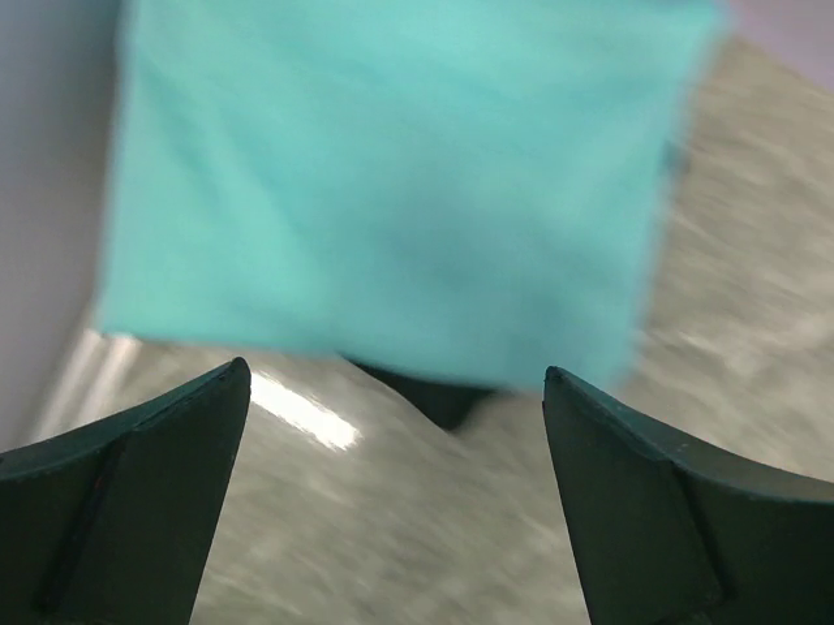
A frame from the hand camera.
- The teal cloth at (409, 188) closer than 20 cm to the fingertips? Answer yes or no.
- yes
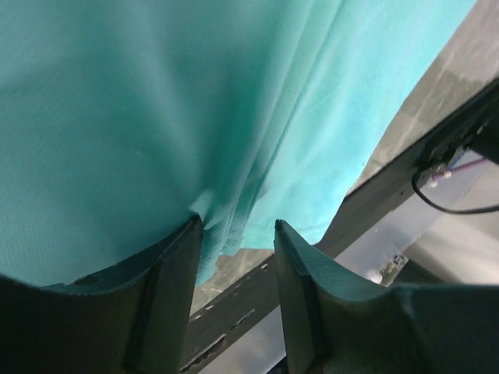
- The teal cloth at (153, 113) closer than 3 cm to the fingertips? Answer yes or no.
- no
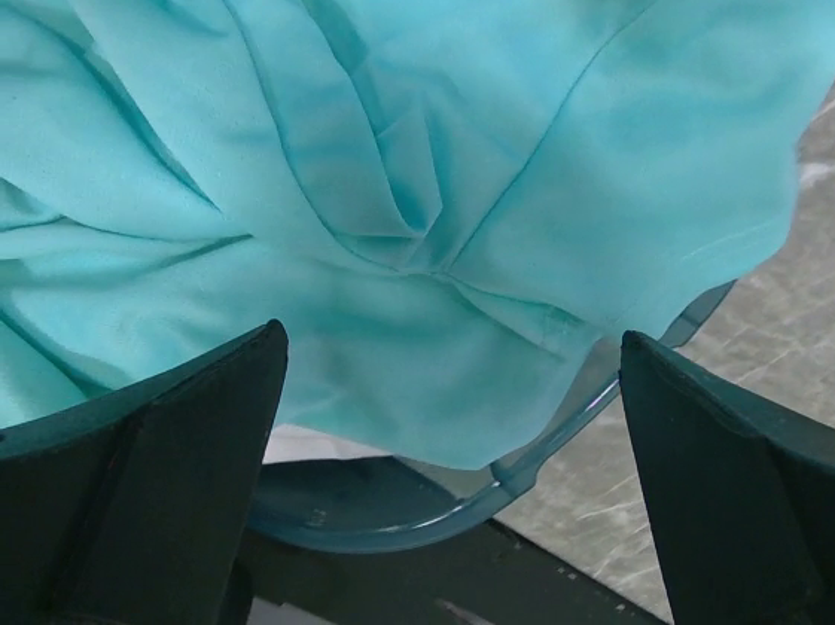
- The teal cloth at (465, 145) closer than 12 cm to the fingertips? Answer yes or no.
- yes
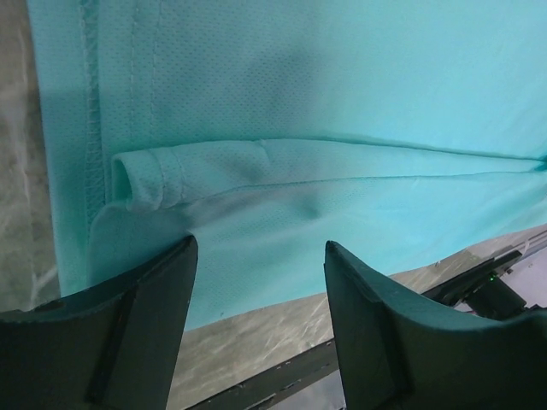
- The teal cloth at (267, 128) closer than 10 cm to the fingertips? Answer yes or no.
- yes
